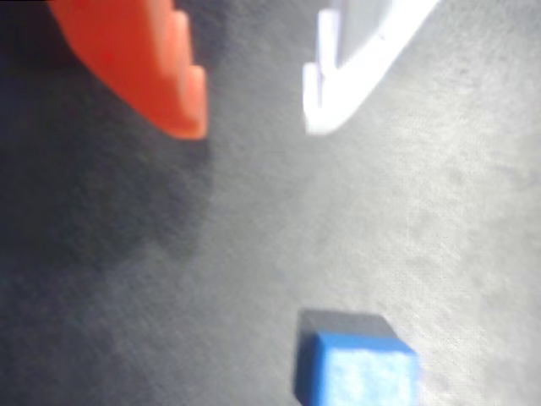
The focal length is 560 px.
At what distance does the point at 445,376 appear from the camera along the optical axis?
6.33 inches

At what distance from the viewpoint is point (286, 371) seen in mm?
158

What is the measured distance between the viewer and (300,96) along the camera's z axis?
0.161m

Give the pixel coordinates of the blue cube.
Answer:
[358,364]

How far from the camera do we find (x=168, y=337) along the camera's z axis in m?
0.155
